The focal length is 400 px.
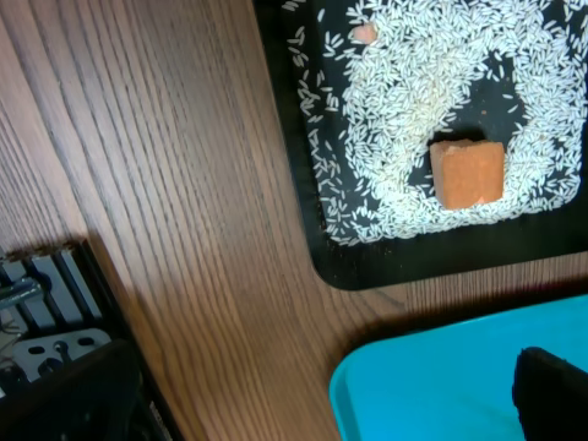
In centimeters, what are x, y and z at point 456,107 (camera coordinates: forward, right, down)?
(22.4, 9.4, -6.6)

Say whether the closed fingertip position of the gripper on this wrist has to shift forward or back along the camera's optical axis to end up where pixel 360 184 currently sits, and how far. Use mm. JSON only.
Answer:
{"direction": "forward", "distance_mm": 152}

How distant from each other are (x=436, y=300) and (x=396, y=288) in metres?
0.032

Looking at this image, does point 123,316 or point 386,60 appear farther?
point 123,316

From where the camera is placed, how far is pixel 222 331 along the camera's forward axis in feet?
0.984

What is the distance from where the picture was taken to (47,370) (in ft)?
0.947

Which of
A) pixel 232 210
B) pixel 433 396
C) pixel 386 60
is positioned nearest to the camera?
pixel 386 60

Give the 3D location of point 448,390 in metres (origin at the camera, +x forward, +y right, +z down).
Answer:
(0.315, 0.127, 0.139)

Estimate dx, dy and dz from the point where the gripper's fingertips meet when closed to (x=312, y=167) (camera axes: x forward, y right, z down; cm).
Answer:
(15.0, 0.5, -6.7)

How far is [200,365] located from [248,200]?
0.475 ft

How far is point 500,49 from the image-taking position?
210mm

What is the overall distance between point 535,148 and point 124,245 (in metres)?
0.271

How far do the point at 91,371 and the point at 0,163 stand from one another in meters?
0.232

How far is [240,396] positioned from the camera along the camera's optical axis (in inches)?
12.85

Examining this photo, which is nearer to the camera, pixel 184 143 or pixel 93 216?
pixel 184 143

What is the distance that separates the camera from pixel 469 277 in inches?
10.78

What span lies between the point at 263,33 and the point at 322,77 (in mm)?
39

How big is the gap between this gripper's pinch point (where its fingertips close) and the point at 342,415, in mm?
256

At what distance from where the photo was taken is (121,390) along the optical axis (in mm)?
92

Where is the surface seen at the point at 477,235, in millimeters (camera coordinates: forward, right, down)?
(253, 121, 10)

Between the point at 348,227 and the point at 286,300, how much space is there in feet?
0.238

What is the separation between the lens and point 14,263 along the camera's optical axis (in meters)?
0.263

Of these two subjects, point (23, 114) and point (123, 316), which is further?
point (123, 316)

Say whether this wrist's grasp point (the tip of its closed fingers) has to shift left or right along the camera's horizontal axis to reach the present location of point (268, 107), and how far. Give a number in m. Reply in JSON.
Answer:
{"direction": "left", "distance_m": 0.021}

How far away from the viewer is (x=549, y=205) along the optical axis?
246 millimetres

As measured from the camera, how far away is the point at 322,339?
300 millimetres

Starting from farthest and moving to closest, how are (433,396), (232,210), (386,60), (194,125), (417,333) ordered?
(433,396) → (417,333) → (232,210) → (194,125) → (386,60)
